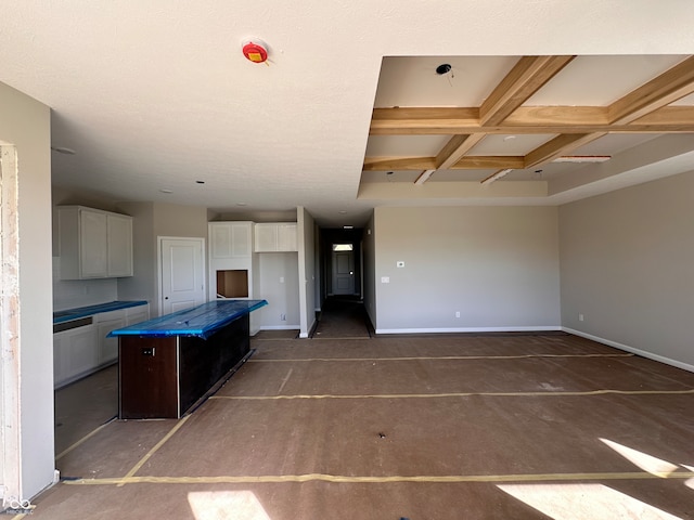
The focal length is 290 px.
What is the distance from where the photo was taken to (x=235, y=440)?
2.36 metres

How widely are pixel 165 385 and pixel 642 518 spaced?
142 inches

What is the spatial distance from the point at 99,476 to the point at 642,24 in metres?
4.05

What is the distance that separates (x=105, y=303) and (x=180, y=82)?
4.39 m

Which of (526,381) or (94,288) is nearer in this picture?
(526,381)

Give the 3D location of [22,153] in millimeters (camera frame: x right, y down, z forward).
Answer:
(-1951, -642, 1713)

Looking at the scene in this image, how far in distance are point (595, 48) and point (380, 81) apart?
1.24 m

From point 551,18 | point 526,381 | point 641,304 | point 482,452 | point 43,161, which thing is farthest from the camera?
point 641,304

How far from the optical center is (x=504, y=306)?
19.0 ft

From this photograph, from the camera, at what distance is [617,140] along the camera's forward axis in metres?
3.25

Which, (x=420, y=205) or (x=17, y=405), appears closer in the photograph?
(x=17, y=405)

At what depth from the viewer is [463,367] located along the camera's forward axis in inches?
151

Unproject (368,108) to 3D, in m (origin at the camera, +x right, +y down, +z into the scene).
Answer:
(0.14, -1.03, 1.94)

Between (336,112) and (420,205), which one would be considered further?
(420,205)

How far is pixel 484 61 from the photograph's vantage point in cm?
189

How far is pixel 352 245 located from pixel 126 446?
10.8 metres

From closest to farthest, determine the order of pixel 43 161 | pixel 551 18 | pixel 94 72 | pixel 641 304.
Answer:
1. pixel 551 18
2. pixel 94 72
3. pixel 43 161
4. pixel 641 304

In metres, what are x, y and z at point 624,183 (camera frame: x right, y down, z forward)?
(4.03, -1.11, 4.14)

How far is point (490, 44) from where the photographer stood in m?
1.37

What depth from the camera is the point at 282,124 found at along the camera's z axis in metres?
2.16

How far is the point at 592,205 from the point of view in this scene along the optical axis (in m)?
4.96

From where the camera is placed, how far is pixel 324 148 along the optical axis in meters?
2.63

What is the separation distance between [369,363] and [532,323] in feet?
12.6
